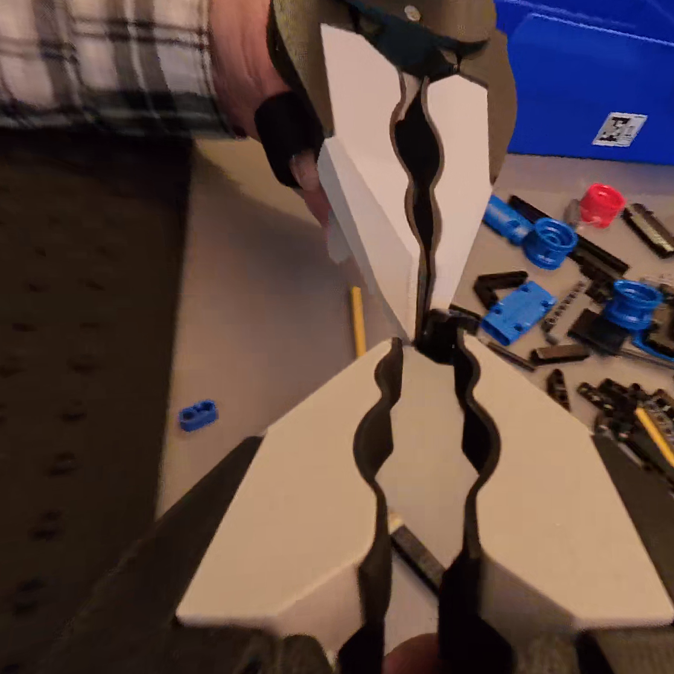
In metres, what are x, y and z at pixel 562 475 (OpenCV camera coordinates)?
(0.040, 0.024, 0.077)

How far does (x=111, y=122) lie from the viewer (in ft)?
0.991

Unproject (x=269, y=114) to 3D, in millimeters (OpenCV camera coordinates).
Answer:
(-20, -76, 186)

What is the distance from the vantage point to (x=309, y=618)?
0.208 feet

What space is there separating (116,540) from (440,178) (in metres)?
0.160

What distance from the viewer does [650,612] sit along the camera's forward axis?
5.3 cm

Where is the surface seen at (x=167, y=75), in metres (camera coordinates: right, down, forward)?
(-0.078, -0.126, 0.274)

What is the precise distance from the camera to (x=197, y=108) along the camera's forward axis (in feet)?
0.932

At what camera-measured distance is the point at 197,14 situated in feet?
0.852

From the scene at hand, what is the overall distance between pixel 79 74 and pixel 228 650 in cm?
29.5

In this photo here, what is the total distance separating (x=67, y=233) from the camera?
0.259 m

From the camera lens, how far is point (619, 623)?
0.053 m

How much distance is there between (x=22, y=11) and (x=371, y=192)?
0.214 meters

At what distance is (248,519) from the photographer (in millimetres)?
78

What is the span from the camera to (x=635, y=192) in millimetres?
412
